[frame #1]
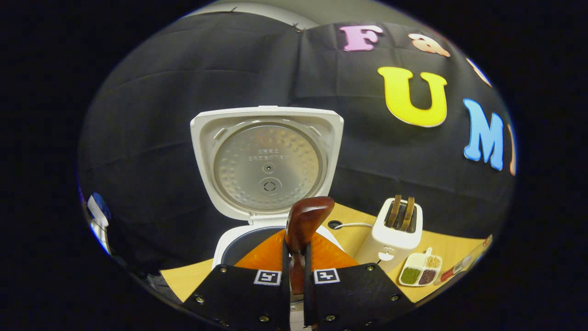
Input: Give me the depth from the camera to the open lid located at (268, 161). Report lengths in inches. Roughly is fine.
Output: 9
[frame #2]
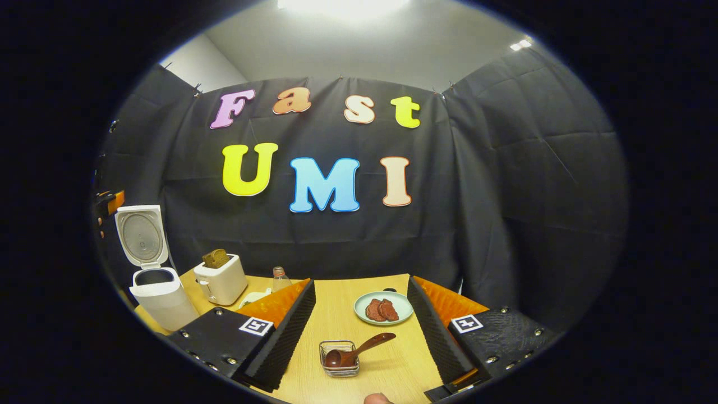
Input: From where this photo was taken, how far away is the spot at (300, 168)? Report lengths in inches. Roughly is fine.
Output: 33
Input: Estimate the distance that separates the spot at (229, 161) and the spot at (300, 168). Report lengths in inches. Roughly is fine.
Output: 17
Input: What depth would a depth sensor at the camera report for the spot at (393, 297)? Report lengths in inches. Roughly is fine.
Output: 22
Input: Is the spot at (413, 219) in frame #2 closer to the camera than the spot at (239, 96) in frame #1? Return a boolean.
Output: False
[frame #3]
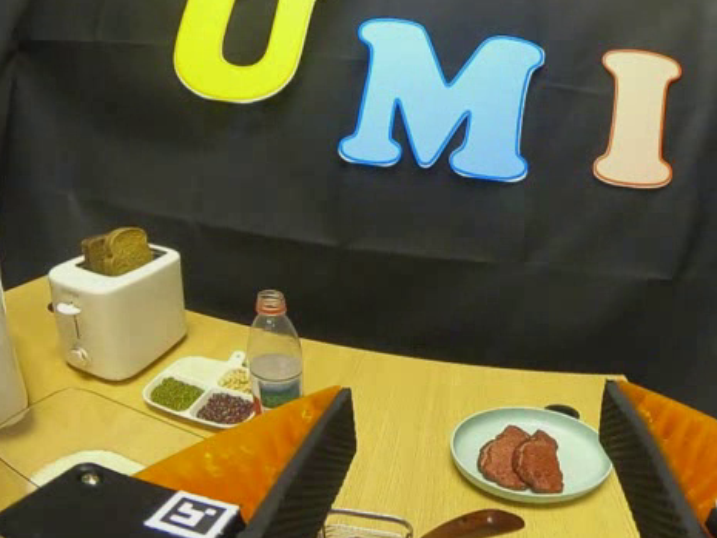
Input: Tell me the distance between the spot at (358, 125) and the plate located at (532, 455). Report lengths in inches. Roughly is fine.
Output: 27
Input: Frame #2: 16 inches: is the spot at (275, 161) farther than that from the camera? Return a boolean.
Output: True
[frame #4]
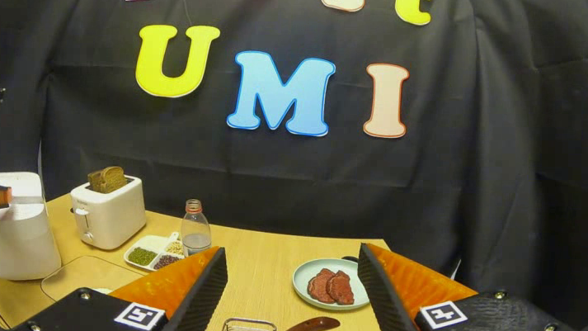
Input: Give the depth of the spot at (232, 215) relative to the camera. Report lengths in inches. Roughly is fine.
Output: 36
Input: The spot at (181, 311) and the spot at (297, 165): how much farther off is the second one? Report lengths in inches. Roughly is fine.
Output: 32
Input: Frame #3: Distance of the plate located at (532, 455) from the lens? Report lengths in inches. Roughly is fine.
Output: 20
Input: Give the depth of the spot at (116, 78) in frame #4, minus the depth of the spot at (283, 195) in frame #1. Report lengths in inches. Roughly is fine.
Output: 22
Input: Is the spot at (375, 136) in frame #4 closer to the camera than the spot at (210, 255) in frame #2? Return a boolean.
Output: False
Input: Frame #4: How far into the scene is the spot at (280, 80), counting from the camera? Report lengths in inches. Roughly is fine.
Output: 33
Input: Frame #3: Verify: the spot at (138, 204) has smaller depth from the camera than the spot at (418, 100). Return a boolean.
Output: False
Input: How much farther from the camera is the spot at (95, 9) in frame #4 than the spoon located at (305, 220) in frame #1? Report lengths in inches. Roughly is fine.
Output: 25
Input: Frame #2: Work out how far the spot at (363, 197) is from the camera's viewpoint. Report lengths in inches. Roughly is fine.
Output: 35
